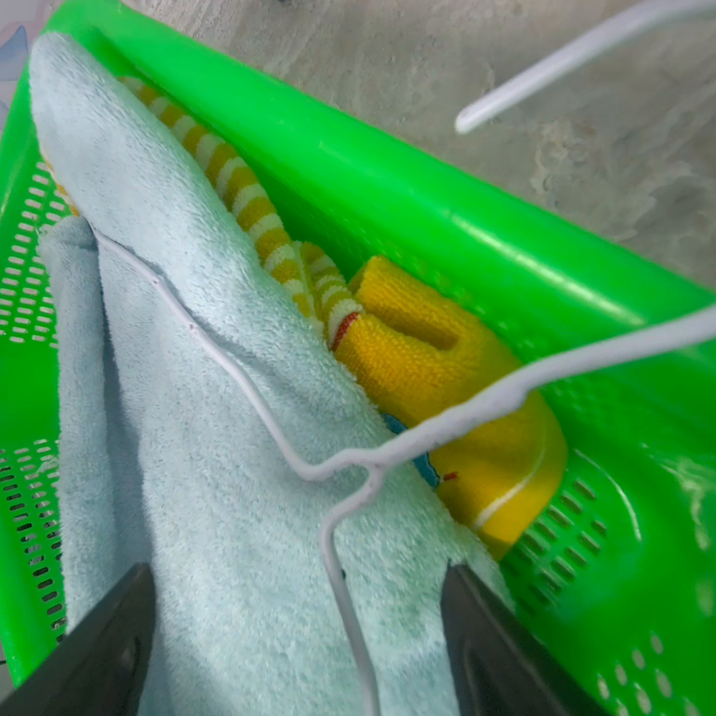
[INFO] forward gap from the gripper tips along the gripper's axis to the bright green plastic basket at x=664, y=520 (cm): 2.5
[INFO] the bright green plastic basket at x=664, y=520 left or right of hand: right
